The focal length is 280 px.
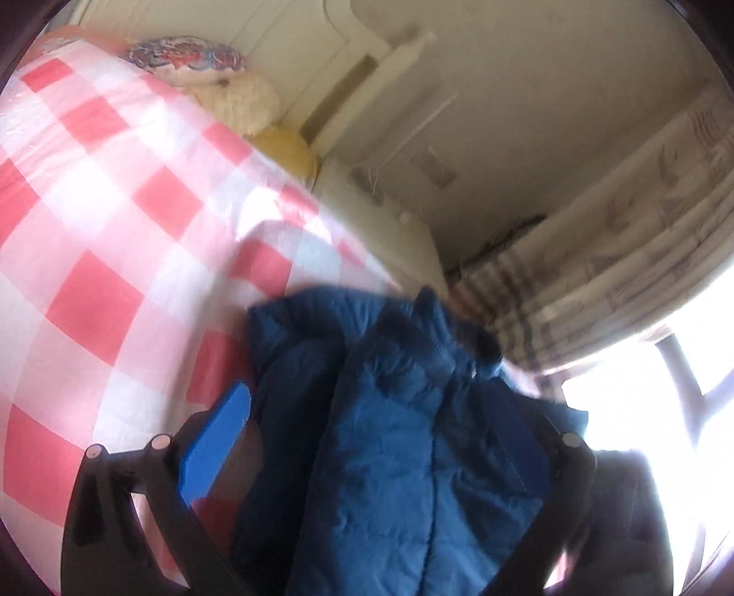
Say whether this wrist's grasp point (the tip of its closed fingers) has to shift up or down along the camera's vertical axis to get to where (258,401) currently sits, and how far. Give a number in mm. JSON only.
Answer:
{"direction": "down", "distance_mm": 29}

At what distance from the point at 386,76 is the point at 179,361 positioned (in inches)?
34.09

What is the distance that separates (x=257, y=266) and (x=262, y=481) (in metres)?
0.170

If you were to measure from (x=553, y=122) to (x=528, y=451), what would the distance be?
118.0cm

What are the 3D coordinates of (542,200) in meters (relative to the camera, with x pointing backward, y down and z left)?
(-0.985, -0.437, -0.752)

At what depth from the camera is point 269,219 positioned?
0.820 feet

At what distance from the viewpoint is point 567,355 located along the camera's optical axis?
22.56 inches

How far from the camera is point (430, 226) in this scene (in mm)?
1104

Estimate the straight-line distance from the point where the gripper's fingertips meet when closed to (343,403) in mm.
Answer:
43

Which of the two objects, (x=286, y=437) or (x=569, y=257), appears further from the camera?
(x=569, y=257)

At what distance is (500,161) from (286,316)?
3.370 ft

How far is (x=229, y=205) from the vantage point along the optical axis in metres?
0.216

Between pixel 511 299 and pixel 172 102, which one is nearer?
pixel 172 102

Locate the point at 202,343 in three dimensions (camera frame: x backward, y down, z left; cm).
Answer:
(-16.3, 2.7, 10.8)

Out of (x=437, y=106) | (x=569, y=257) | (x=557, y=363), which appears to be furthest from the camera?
(x=569, y=257)

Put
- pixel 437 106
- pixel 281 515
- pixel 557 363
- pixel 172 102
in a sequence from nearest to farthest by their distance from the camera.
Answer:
1. pixel 281 515
2. pixel 172 102
3. pixel 557 363
4. pixel 437 106

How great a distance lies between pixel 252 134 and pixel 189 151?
477 mm

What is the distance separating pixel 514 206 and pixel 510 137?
30.7 cm

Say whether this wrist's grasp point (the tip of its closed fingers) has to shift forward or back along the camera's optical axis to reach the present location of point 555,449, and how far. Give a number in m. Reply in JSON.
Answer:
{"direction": "back", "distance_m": 0.069}

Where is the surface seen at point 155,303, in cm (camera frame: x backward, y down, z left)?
(-14.1, 0.1, 13.1)

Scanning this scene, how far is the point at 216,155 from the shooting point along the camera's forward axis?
0.205m

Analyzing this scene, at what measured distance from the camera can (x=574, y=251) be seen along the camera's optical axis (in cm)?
80.5

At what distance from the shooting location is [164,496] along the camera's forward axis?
0.042m

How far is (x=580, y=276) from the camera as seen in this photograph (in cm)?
72.7

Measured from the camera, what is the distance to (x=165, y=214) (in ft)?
0.528

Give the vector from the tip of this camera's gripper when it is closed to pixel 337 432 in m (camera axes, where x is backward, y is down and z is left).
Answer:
(-0.017, 0.039, 0.016)

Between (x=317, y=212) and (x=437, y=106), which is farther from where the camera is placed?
(x=437, y=106)
